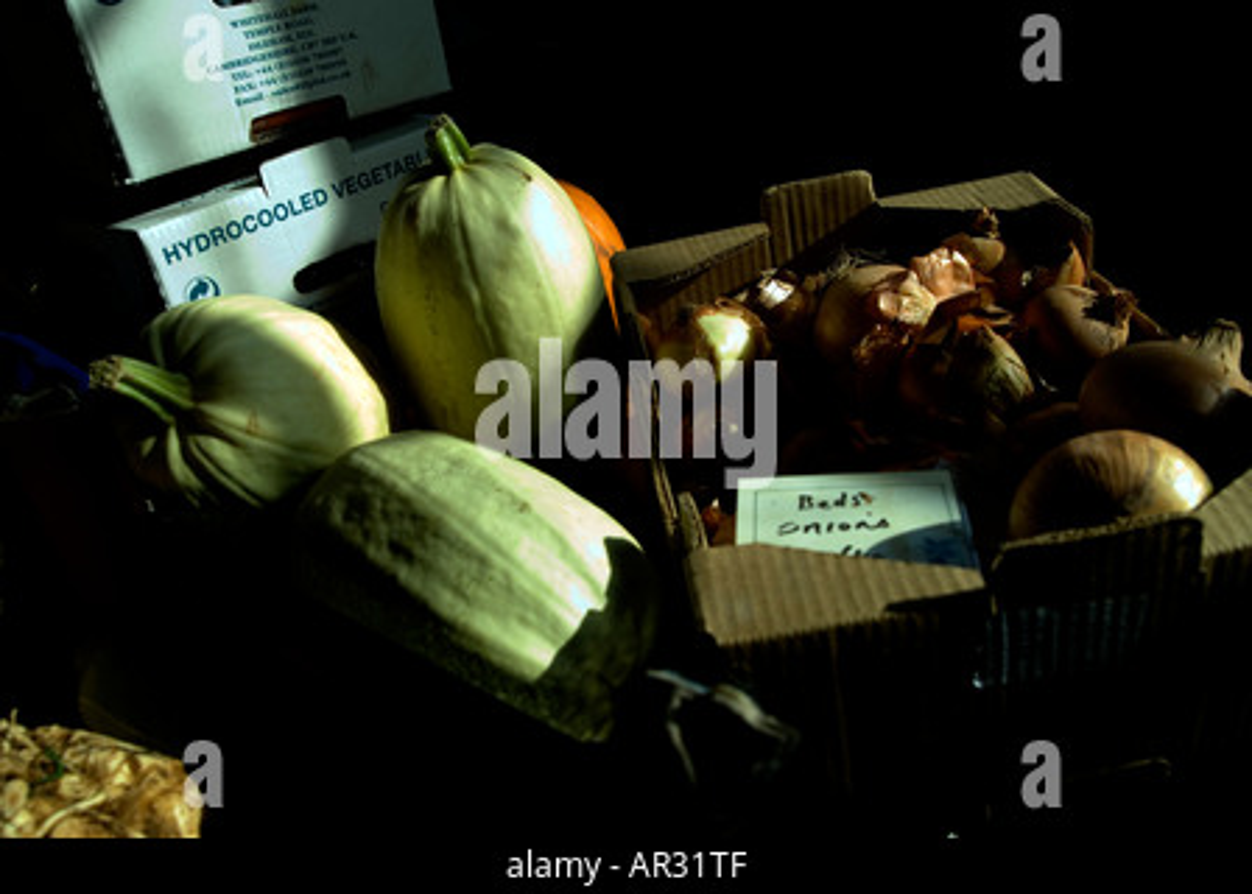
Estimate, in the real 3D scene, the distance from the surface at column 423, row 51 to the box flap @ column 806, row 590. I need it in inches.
22.7 in
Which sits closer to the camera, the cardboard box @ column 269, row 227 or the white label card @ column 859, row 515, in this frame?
the white label card
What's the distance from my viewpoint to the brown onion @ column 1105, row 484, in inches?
26.6 in
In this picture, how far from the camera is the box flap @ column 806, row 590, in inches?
25.6 in
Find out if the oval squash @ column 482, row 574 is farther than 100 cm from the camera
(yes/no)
no
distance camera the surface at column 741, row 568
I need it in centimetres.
67.0 cm
